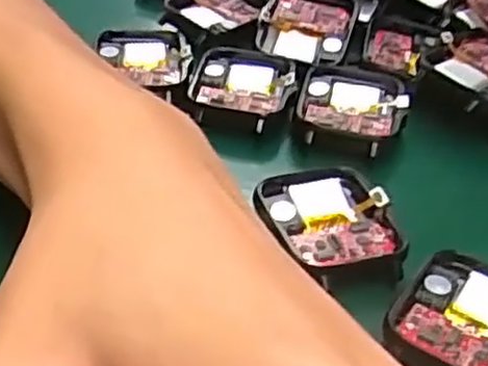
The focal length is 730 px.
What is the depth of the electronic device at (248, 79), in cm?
27.5
